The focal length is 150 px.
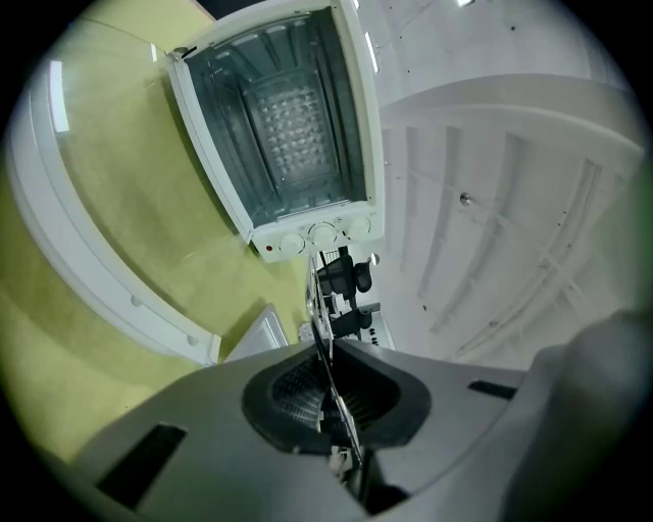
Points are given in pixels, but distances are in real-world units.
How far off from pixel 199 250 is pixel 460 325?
15.665 ft

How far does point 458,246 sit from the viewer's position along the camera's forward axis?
110.30 inches

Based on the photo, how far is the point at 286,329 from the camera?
0.385 m

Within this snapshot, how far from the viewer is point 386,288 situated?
19.115ft

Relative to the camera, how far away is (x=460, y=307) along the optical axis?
301.8 cm

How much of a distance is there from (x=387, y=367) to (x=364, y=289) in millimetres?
1279

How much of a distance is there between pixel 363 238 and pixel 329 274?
2.859ft

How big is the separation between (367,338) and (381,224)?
689.1 centimetres

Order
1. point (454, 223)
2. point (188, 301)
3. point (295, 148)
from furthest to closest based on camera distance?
1. point (454, 223)
2. point (295, 148)
3. point (188, 301)

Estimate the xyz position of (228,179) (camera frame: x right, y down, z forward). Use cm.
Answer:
(-15.8, -13.2, 20.2)

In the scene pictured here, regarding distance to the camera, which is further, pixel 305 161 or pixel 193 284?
pixel 305 161

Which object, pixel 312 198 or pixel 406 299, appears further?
pixel 406 299

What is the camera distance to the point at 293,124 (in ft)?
1.073

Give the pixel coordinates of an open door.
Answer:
(92,275)

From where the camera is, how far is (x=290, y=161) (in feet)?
1.291

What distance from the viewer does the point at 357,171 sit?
243 mm

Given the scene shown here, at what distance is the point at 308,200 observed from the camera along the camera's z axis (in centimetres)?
29.7

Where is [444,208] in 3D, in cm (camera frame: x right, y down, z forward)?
(266.6, -126.0, 294.5)
